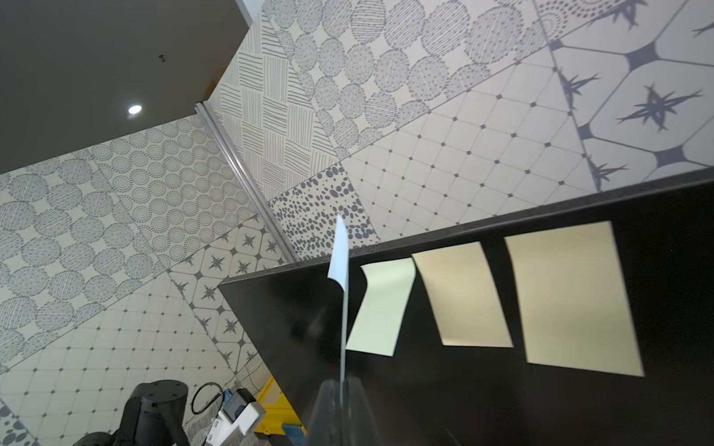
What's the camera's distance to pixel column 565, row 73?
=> 38.8 centimetres.
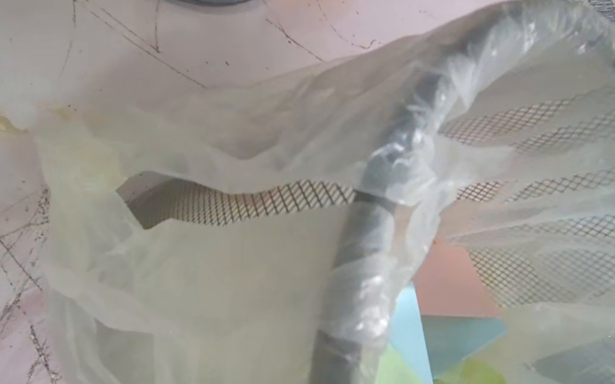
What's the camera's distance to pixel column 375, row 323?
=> 9.6 centimetres.
